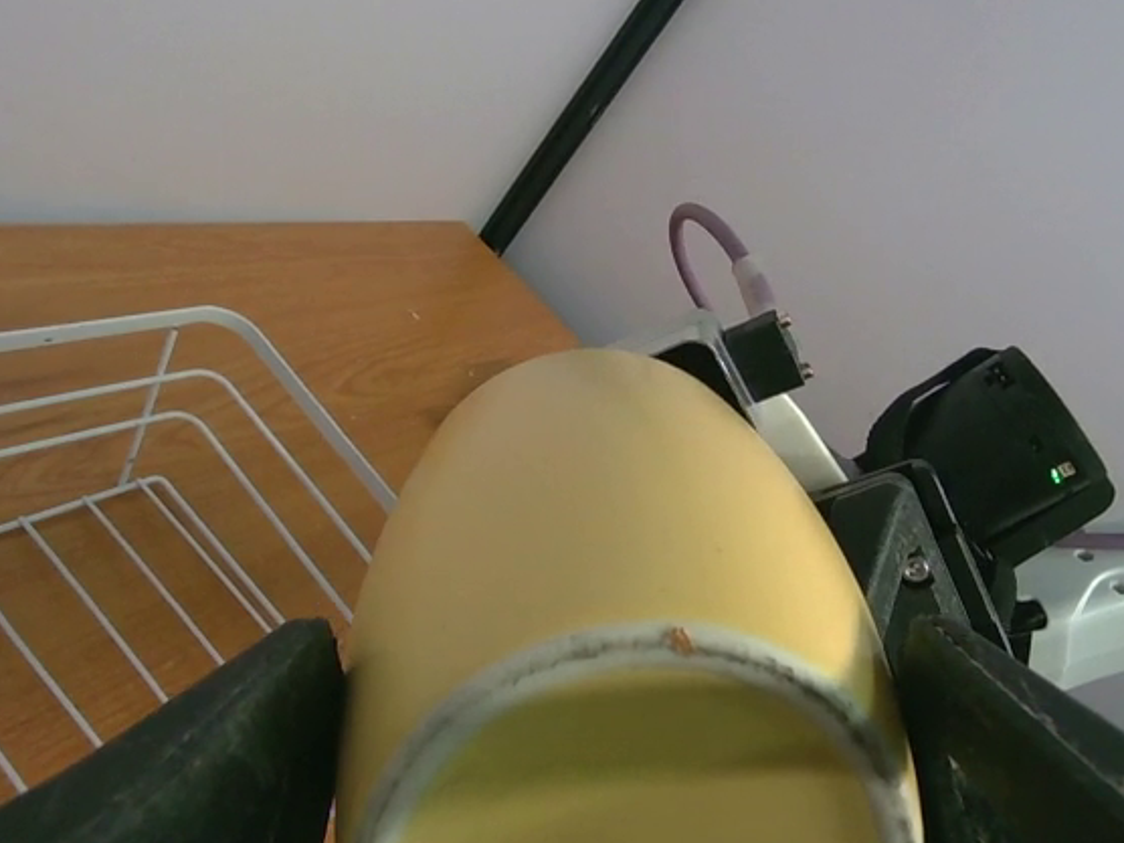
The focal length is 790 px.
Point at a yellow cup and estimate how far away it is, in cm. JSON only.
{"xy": [617, 658], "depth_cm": 7.3}
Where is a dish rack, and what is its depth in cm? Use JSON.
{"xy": [235, 516], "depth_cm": 46.3}
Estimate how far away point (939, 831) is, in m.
0.080
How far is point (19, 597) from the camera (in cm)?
36.1
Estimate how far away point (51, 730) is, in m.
0.332
